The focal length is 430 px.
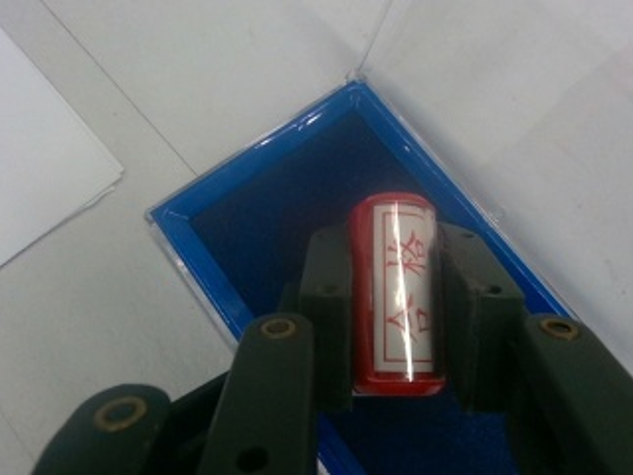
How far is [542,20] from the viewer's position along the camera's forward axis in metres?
0.170

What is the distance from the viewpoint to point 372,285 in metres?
0.087

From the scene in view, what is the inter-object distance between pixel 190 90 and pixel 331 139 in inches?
2.47

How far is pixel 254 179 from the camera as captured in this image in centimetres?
13.9

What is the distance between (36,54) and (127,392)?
0.166 metres

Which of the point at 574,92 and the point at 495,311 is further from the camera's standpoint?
the point at 574,92

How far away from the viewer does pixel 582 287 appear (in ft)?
0.459

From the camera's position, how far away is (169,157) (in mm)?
160

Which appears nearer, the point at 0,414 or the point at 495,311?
the point at 495,311

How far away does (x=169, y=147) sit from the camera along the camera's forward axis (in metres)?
0.161

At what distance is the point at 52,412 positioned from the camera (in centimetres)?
13.8

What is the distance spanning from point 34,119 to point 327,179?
113 millimetres

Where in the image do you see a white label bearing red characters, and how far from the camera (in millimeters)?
(396, 295), 84 millimeters

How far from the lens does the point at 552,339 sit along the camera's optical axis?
0.208ft

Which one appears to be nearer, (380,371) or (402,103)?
(380,371)

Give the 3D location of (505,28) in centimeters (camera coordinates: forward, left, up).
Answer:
(17.0, -7.8, 8.6)

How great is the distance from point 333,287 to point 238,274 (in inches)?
2.37

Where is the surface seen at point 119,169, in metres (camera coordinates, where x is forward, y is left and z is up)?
(0.159, 0.070, 0.024)
